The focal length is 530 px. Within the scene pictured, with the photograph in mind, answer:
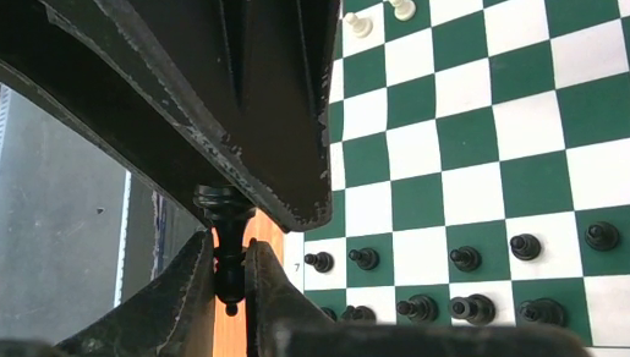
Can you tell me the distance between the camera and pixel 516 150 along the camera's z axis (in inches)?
13.40

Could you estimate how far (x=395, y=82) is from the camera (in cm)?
40.1

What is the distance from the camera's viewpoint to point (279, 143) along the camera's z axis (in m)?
0.115

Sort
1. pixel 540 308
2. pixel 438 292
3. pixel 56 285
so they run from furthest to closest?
1. pixel 56 285
2. pixel 438 292
3. pixel 540 308

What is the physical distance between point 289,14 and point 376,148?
0.932 ft

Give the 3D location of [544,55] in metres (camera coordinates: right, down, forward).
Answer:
(0.142, -0.076, 0.346)

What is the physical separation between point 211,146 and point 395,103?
30.6cm

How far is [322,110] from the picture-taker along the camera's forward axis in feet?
0.402

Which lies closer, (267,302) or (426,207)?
(267,302)

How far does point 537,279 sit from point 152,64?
28.4cm

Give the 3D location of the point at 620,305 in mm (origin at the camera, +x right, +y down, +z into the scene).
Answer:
(158, 66, 292)

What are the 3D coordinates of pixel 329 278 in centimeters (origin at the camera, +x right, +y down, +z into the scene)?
(1.0, 7.4, 39.2)

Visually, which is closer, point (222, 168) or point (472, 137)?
point (222, 168)

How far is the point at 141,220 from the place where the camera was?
0.531 m

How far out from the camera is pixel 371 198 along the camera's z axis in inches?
15.30

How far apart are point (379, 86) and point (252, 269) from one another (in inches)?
12.32

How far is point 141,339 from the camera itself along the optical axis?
7.5cm

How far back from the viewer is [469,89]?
1.207ft

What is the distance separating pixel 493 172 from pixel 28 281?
1.879ft

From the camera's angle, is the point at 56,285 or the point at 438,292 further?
the point at 56,285

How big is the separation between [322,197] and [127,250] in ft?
1.504

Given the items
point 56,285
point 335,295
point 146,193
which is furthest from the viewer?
point 56,285

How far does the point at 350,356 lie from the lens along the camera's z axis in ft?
0.110
